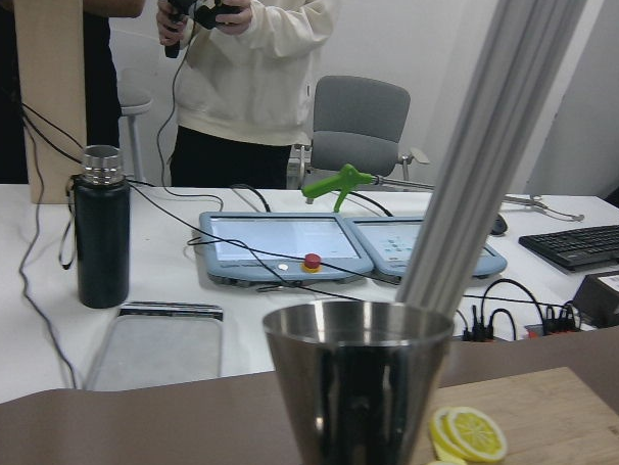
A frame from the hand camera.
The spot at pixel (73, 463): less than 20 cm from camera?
no

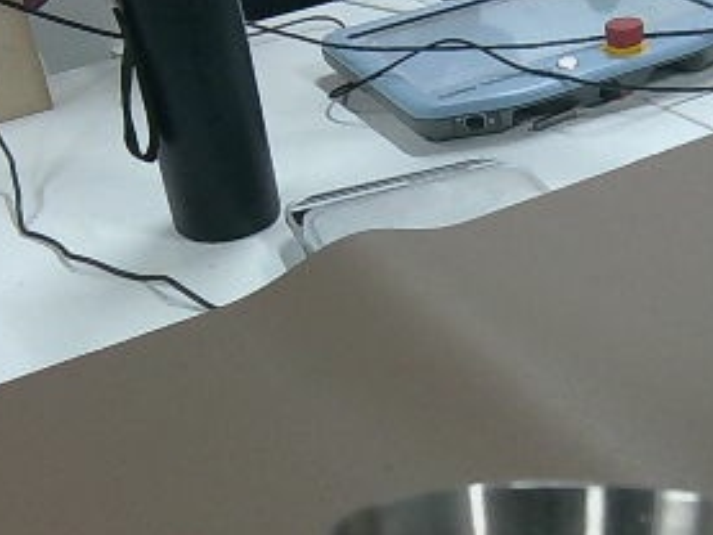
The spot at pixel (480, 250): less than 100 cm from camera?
yes

